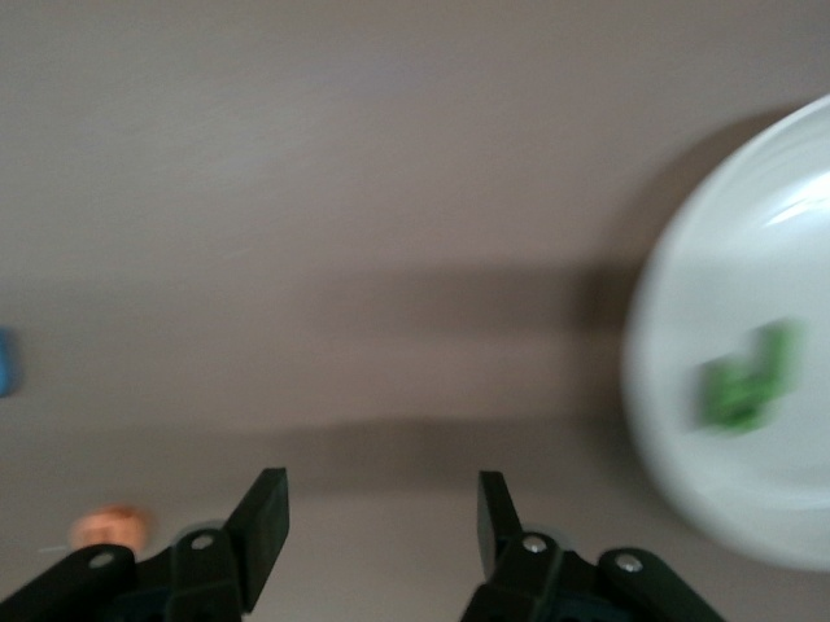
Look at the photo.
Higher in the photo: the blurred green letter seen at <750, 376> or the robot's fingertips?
the blurred green letter seen at <750, 376>
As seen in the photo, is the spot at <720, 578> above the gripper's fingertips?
no
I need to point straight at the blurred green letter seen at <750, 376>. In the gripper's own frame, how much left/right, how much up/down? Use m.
0.156 m to the right, 0.026 m up
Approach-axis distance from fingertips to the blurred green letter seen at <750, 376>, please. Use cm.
5.5 cm
